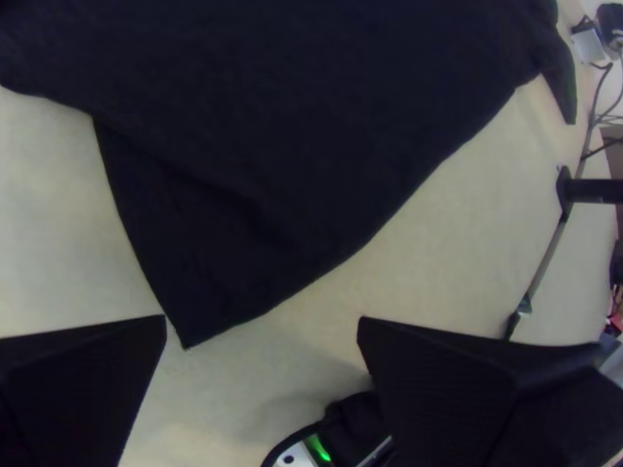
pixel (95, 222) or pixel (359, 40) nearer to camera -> Pixel (95, 222)
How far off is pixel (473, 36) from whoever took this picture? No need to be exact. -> About 24 cm
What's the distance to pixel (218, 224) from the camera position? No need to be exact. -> About 17 cm
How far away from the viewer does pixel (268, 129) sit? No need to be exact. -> About 18 cm
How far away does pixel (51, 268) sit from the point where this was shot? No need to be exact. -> About 14 cm
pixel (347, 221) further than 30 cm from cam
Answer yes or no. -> No
